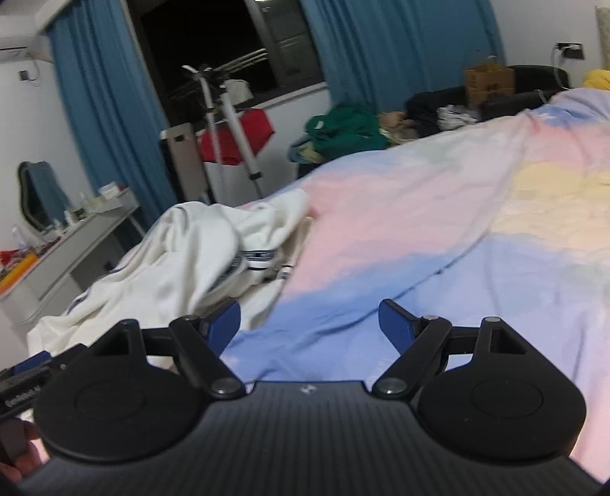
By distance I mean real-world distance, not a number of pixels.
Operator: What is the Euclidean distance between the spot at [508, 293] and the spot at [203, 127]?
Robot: 1.92 meters
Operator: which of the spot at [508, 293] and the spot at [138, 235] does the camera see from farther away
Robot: the spot at [138, 235]
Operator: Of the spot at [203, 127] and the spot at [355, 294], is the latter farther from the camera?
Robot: no
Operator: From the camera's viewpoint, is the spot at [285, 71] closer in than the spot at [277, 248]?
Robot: no
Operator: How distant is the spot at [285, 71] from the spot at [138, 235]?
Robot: 1.60 meters
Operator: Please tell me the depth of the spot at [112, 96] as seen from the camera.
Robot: 1.45 meters
